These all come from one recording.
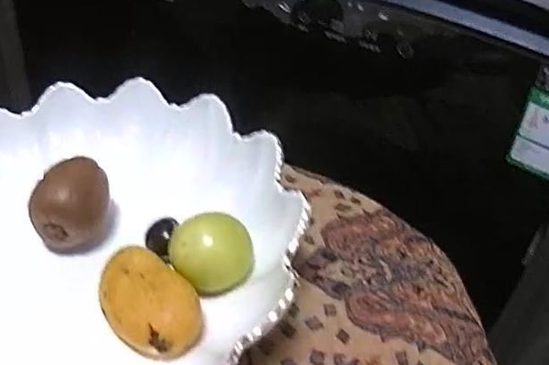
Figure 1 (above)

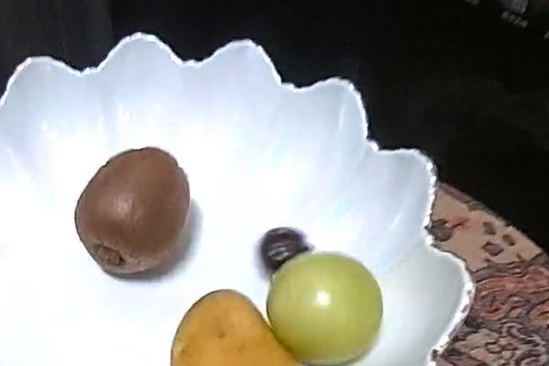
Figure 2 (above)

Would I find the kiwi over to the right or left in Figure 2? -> Left
